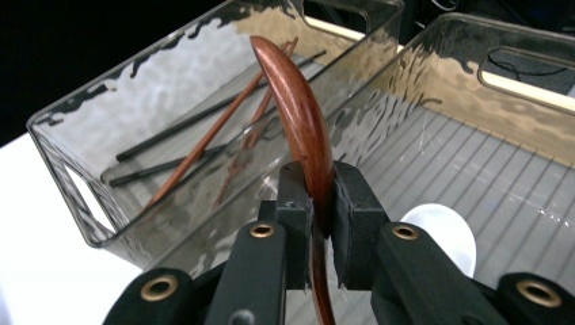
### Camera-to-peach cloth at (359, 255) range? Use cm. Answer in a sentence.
I can't answer that: there isn't a peach cloth in the photo.

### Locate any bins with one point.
(421, 88)

